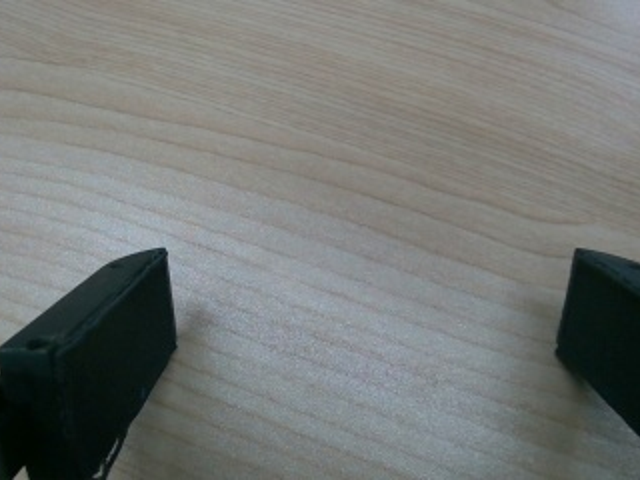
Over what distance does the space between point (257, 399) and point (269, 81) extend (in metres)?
0.095

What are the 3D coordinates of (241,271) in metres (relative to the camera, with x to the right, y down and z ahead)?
(-0.019, 0.008, 0.108)

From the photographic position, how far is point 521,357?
0.097 m

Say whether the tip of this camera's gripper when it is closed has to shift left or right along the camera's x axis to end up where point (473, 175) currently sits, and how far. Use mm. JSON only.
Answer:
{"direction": "right", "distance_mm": 31}

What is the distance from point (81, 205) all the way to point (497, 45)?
0.452 ft

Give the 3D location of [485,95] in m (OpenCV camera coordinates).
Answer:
(0.051, -0.045, 0.133)

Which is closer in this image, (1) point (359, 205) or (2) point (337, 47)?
(1) point (359, 205)

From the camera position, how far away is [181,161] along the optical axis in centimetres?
12.4

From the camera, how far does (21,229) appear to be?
11.5 cm

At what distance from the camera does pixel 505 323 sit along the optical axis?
10.1cm

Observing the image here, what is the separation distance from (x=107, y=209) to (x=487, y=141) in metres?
0.107

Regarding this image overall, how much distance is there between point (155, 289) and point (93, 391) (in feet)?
0.071

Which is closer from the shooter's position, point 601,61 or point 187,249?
point 187,249

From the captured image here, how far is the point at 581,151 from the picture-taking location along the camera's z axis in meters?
0.123

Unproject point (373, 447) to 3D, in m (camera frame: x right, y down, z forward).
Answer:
(0.011, 0.043, 0.090)

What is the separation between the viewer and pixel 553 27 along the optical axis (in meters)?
0.147

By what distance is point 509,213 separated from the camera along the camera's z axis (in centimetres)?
11.4

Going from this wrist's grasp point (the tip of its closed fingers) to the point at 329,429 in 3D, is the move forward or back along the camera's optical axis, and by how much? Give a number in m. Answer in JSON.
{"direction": "back", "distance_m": 0.021}

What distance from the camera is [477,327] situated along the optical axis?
0.329 ft

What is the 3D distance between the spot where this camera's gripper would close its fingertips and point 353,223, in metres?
0.011

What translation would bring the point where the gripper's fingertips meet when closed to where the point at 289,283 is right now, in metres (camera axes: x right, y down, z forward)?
(-0.019, 0.004, -0.006)

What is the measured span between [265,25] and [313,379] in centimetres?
11.9

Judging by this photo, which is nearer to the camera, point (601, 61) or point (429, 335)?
point (429, 335)

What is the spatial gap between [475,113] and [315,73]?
0.168 ft

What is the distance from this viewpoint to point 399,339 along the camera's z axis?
0.326ft
